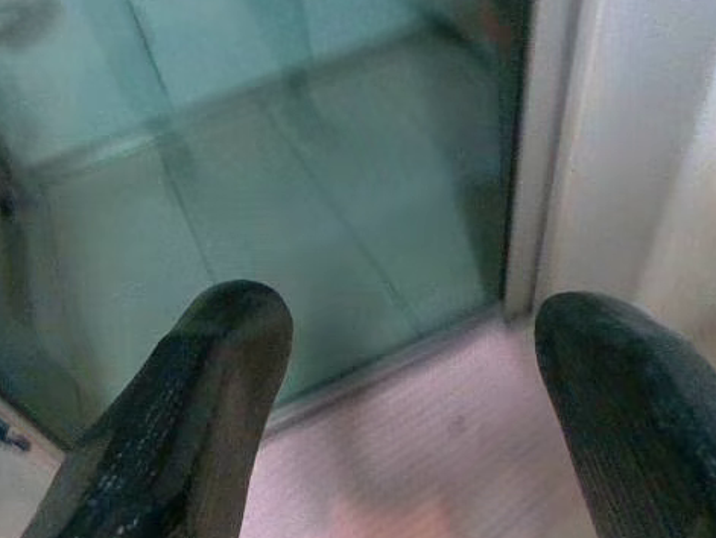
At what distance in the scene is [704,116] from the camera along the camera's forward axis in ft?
1.78

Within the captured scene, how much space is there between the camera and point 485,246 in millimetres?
889

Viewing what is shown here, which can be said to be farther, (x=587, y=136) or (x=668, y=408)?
(x=587, y=136)

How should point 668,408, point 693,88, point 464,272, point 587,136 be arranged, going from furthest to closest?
point 464,272, point 587,136, point 693,88, point 668,408

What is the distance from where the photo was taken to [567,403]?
0.09 meters

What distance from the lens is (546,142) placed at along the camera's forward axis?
73.5 centimetres

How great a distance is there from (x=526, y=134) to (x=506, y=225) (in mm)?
168

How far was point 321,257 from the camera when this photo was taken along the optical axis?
82.4 cm

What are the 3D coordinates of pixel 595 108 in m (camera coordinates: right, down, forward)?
(0.255, -0.173, 0.662)

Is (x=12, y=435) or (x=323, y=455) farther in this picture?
(x=323, y=455)

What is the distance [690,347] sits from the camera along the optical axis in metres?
0.08

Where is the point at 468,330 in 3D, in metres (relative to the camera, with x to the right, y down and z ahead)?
(0.168, 0.093, 0.945)

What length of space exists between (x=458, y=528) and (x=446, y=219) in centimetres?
39.1

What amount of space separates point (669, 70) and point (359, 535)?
623mm

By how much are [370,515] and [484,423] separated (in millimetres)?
197

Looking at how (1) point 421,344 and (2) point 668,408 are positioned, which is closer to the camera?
(2) point 668,408

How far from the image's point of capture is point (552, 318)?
0.330 ft

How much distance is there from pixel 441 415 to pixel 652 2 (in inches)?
22.32

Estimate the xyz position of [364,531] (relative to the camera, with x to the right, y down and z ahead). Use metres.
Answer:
(0.007, 0.328, 0.780)

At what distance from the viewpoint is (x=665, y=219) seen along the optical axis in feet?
2.12

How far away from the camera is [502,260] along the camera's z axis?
914 millimetres

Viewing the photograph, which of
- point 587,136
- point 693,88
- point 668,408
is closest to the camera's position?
point 668,408

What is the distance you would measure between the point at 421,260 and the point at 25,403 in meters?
0.52
